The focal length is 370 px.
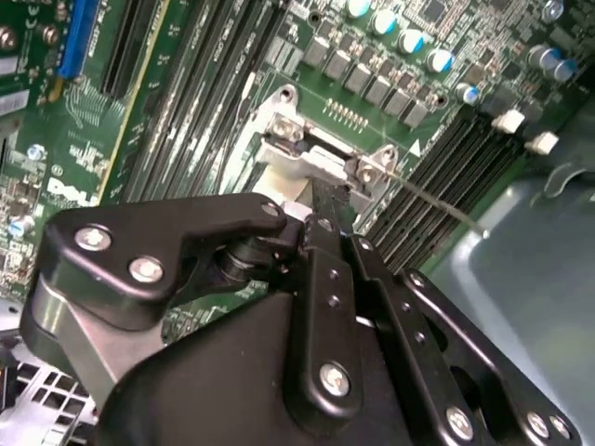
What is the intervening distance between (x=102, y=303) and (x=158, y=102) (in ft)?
0.394

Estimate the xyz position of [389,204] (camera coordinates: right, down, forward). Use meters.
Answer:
(0.048, -0.008, 0.189)

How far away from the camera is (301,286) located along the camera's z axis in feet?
0.294

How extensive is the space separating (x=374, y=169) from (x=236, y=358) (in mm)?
127

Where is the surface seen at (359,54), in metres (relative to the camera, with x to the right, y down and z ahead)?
(0.026, -0.070, 0.153)

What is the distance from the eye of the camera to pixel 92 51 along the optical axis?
0.155 m

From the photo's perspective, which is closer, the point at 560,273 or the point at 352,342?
the point at 352,342

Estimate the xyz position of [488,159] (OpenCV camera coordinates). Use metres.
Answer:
(0.091, -0.029, 0.173)

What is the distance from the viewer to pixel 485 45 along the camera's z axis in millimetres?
153

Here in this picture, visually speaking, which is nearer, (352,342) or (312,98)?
(352,342)

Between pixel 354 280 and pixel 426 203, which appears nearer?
pixel 354 280

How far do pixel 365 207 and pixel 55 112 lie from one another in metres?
0.150

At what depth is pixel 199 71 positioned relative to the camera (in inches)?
6.17

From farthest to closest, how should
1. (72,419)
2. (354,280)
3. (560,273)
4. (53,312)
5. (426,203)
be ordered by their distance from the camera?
(72,419) → (426,203) → (560,273) → (354,280) → (53,312)

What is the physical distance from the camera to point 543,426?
81 mm

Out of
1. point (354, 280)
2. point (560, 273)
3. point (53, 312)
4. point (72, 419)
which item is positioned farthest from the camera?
point (72, 419)

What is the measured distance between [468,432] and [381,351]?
2.5 centimetres

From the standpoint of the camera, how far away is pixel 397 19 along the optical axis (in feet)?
0.485

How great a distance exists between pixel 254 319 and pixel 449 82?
0.139 m

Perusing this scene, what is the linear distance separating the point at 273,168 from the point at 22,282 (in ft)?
0.556

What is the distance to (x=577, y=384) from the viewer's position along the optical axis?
0.402 feet

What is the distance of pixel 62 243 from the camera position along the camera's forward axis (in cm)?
6.5

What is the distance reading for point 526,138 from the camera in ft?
0.505
